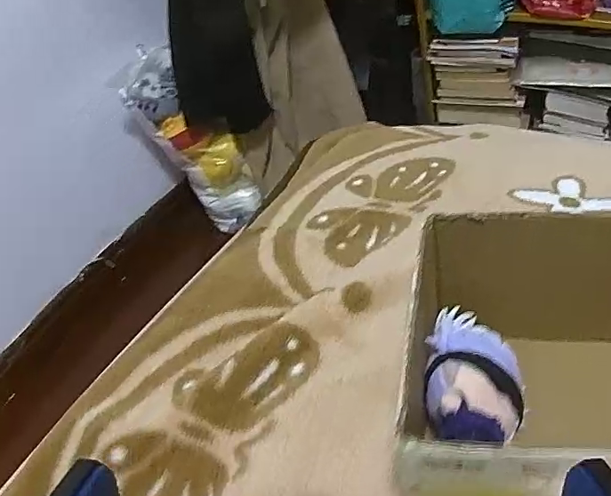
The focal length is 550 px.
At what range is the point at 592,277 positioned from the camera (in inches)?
11.74

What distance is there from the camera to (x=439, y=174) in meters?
0.571

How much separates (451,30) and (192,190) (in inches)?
30.31

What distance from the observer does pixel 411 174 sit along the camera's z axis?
0.584 m

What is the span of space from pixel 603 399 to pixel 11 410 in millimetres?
1143

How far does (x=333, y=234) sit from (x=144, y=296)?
89.6cm

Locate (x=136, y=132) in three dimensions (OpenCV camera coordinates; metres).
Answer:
(-0.404, -0.283, 1.255)

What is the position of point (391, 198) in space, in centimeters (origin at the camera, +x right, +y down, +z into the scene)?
(8.7, -5.1, 55.3)

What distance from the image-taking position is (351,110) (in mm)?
1221

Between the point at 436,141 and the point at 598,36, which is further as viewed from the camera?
the point at 598,36

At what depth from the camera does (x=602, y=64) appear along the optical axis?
1.042 metres

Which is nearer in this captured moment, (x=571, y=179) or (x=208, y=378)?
(x=208, y=378)

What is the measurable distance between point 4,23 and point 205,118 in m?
0.487

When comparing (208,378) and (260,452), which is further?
(208,378)

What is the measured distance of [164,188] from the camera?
1.385 metres

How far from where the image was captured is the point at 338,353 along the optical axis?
0.382 metres

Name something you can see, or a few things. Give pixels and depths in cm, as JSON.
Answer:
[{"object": "purple-haired doll", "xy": [474, 383], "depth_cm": 26.9}, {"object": "open cardboard box", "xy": [607, 272], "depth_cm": 29.2}]

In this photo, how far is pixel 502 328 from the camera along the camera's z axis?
1.133 feet
